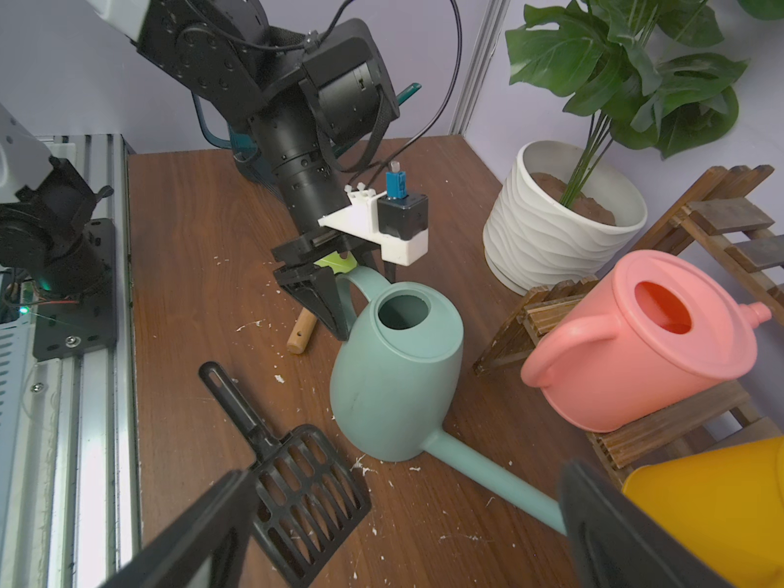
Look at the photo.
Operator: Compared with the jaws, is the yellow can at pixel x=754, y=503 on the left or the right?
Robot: Right, judging by the image.
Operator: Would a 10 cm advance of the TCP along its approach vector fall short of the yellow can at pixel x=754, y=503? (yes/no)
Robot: No
